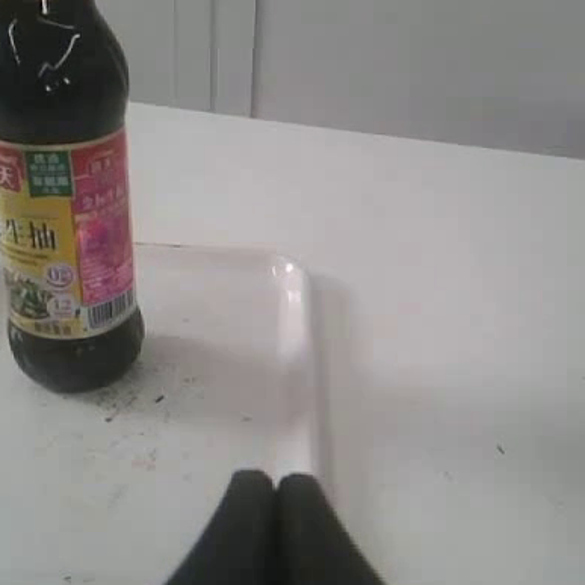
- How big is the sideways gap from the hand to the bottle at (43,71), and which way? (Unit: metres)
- left: 0.086 m
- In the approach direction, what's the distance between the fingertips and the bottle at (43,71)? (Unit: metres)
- 0.203 m
